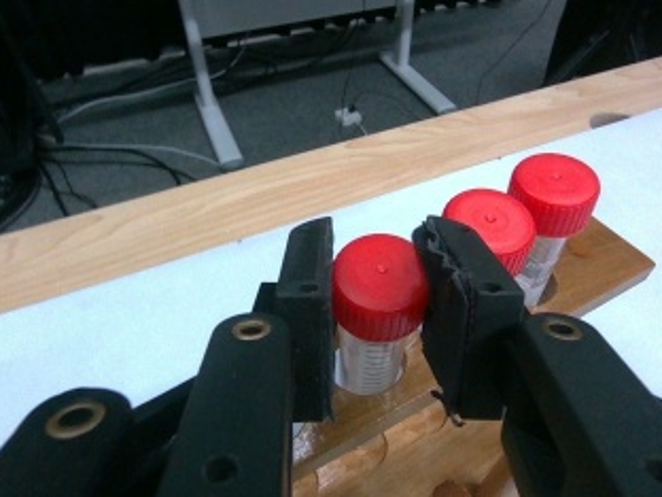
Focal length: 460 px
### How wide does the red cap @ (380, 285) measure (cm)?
About 1.6 cm

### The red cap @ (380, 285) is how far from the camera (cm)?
About 7.9 cm

